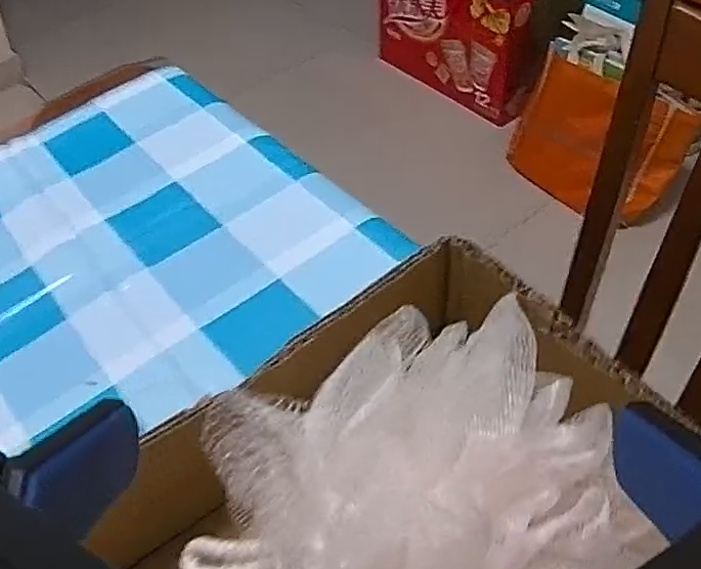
The estimated depth of the spot at pixel 92,69 from the camera is 2.00m.
The camera is separated from the spot at pixel 444,91 by 1.81m.
The distance from the camera to the spot at pixel 236,118 is 0.53m.
Going straight from the spot at pixel 236,118 to the spot at pixel 648,247 covers 1.15m.
In camera coordinates, the spot at pixel 187,295 has a depth of 0.42m.
Depth-wise, of the spot at pixel 473,223 and the spot at pixel 487,407, the nearer is the spot at pixel 487,407.
The spot at pixel 648,247 lies at roughly 1.45m from the camera.
